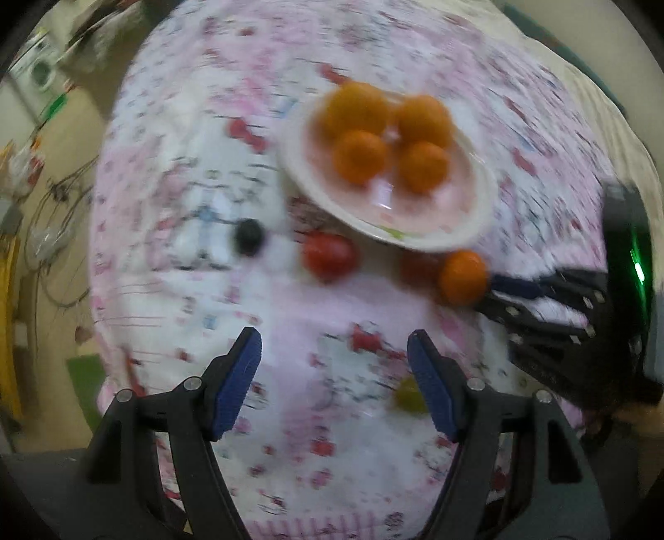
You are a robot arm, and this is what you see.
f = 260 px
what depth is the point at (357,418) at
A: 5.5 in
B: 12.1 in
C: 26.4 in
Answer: A: 5.5 in
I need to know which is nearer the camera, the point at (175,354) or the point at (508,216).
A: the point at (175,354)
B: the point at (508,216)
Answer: A: the point at (175,354)
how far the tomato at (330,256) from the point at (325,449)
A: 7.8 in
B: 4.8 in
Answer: B: 4.8 in
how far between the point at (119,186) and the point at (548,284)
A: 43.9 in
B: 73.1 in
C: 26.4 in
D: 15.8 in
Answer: D: 15.8 in
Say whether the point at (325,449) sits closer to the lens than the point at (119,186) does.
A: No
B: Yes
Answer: B: Yes
